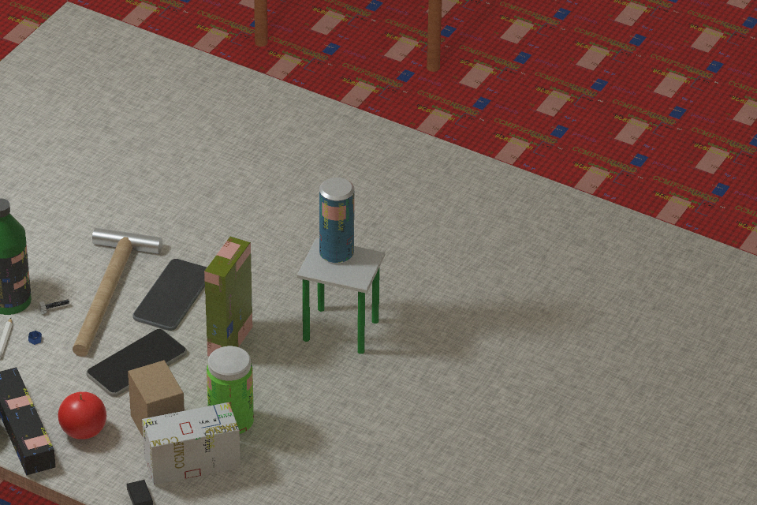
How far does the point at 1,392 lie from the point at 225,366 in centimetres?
35.2

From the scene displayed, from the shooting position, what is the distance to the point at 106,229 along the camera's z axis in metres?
4.63

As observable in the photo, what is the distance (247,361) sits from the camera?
4.24 metres

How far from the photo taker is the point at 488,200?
15.518 feet

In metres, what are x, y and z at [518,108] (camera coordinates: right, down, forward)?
(0.295, -0.303, 6.058)

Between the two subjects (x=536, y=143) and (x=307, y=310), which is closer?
(x=307, y=310)

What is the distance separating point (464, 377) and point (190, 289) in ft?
1.54

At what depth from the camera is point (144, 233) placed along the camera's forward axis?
4657 millimetres

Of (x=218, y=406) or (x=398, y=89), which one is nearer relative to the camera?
(x=218, y=406)

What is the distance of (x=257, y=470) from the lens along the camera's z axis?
167.51 inches

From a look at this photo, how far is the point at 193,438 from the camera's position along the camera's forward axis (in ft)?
13.75

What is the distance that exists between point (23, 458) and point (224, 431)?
0.987 ft

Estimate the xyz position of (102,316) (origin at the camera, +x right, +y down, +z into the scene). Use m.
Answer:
(-0.431, 0.099, 4.482)

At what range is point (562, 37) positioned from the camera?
6247 mm

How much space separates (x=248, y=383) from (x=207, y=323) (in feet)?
0.58

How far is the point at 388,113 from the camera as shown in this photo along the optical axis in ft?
19.82
